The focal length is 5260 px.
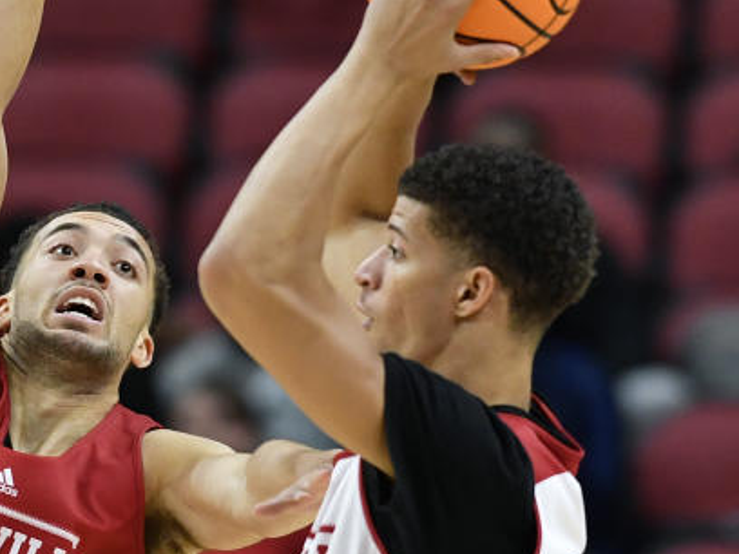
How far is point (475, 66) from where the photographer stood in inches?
320

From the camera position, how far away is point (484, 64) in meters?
8.12

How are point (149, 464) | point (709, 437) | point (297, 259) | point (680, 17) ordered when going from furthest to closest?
point (680, 17)
point (709, 437)
point (149, 464)
point (297, 259)

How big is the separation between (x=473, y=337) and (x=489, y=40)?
19.4 inches

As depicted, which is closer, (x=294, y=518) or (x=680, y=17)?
(x=294, y=518)

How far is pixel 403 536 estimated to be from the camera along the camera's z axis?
7881mm

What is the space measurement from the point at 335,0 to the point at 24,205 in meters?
2.34

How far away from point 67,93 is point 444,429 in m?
11.7

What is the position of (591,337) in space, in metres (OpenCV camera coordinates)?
(0.73, 0.20, 17.33)

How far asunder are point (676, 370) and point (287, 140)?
10.2 metres

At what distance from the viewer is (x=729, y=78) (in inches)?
761

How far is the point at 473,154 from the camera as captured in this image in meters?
8.48

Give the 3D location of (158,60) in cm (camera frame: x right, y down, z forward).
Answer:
(-79, -81, 1971)

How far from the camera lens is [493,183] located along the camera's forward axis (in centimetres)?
839

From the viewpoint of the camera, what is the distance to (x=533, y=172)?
27.8ft

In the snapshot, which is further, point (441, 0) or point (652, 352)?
point (652, 352)

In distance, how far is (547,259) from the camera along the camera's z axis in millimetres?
8390

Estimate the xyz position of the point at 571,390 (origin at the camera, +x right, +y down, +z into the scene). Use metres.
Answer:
(0.61, 0.34, 16.05)

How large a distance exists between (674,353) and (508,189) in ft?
31.0

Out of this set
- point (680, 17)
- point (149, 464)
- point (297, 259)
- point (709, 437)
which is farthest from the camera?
point (680, 17)

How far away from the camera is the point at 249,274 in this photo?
24.7 feet

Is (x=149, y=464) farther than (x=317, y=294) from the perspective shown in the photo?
Yes

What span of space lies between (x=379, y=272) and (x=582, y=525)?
0.55m
